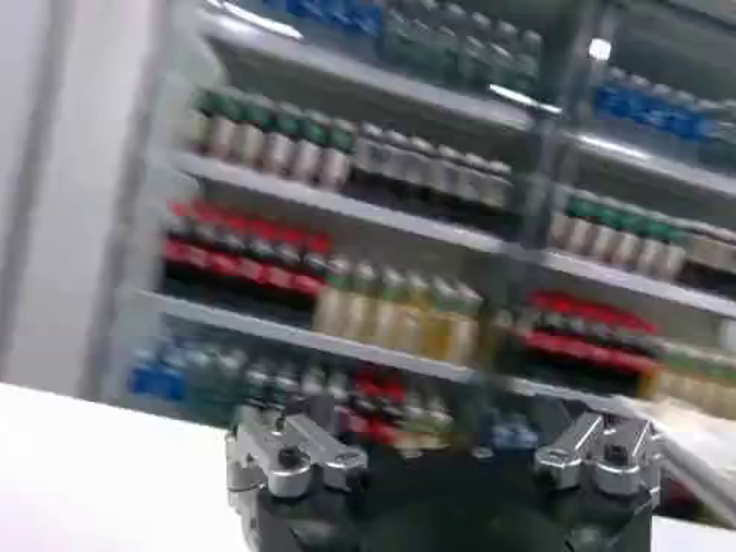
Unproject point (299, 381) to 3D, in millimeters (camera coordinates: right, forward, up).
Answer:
(-186, 1367, -289)

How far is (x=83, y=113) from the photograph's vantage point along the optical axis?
72.95 inches

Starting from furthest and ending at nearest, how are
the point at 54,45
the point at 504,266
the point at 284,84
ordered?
the point at 54,45
the point at 284,84
the point at 504,266

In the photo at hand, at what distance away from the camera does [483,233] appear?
135.6 centimetres

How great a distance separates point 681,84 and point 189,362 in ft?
5.441

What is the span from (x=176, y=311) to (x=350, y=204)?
514 mm

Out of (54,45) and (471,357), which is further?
(54,45)

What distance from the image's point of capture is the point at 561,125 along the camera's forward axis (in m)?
1.175

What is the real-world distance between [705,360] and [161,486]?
1498mm

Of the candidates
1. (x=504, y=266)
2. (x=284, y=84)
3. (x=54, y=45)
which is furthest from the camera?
(x=54, y=45)

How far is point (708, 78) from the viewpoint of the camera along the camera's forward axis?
141.3cm

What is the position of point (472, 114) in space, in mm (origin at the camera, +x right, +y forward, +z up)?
(292, 1355, 446)

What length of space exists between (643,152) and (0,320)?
2276 millimetres

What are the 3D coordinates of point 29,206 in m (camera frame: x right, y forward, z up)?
(-1.214, 1.875, 0.250)

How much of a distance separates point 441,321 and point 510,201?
0.376 m

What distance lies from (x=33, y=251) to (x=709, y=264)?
2.272 meters

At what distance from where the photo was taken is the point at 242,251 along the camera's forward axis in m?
1.312

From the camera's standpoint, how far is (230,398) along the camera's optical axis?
1.325 meters

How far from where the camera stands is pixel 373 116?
5.127 ft

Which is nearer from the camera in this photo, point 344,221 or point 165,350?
point 165,350

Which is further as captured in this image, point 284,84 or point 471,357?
point 284,84

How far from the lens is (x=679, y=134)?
1.380 m

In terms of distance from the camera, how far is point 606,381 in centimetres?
137.4
